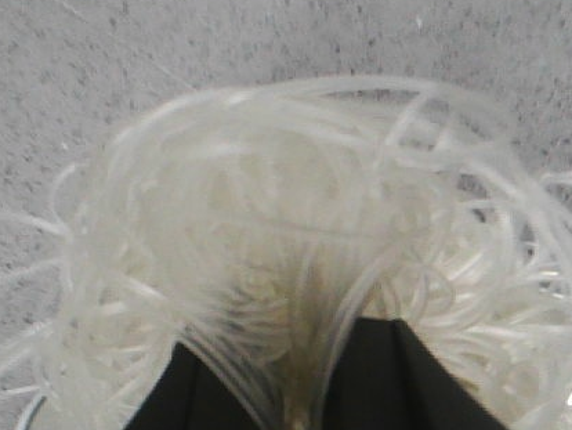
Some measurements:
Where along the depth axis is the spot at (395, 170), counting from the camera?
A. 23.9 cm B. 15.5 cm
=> B
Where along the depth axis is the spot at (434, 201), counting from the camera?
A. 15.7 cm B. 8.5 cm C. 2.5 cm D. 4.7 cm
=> A
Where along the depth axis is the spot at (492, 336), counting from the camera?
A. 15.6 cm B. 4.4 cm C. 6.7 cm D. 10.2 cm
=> A
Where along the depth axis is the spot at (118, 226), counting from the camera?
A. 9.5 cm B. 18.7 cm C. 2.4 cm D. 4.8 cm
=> B
